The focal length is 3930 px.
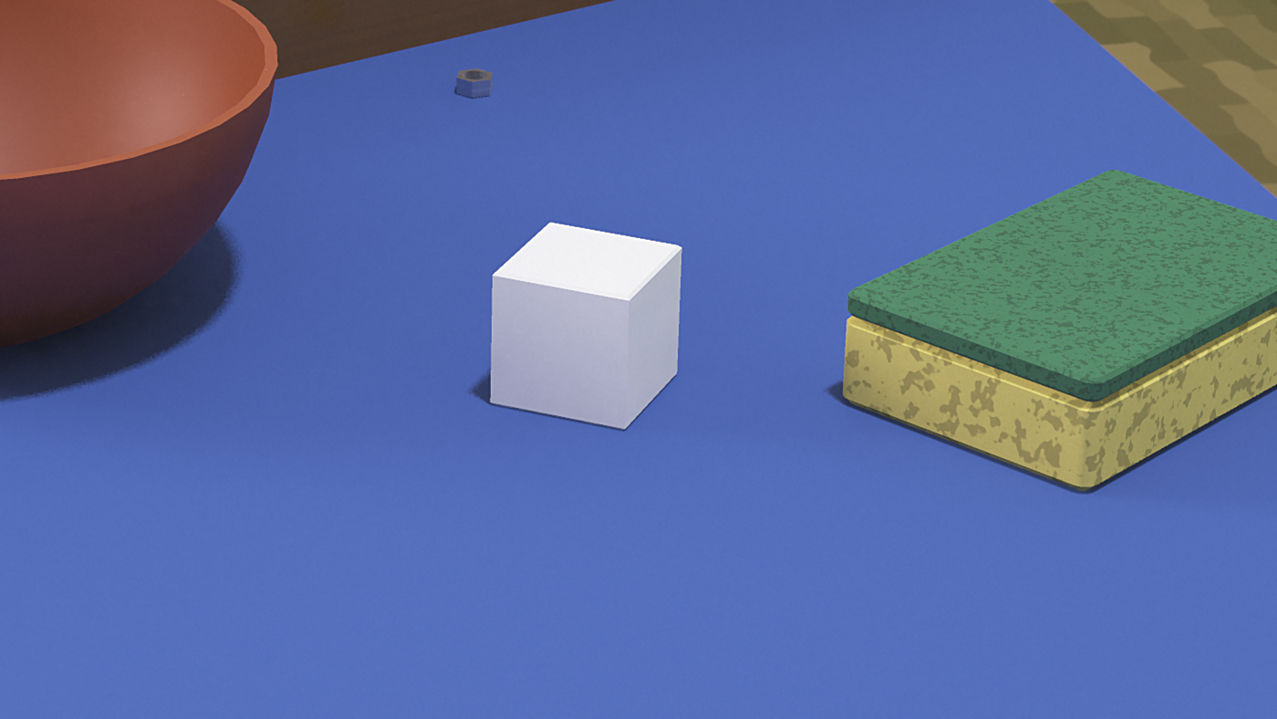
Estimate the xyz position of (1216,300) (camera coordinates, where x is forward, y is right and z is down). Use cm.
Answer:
(92.6, 13.6, -1.4)

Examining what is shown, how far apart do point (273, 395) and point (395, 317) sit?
54mm

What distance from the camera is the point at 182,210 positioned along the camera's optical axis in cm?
92.2

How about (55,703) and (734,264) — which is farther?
(734,264)

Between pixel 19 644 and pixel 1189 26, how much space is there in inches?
127.75

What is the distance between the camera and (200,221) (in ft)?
3.07

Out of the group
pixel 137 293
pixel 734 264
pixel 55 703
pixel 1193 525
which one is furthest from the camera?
pixel 734 264

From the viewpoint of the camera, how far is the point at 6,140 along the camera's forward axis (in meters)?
1.02

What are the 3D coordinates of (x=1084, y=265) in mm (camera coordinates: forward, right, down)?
(943, 107, -23)

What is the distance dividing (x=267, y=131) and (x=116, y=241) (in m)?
0.18

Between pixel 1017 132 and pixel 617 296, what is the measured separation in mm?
231

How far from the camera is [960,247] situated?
95.1cm

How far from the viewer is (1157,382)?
90.4cm

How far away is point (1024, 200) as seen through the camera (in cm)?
105.7

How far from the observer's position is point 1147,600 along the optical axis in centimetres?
85.0

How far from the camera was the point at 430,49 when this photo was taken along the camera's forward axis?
1148 millimetres

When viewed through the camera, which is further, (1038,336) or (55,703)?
(1038,336)
